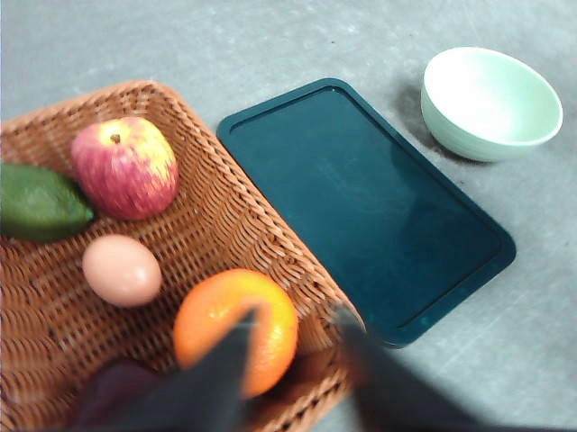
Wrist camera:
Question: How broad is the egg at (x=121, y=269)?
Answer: 5.6 cm

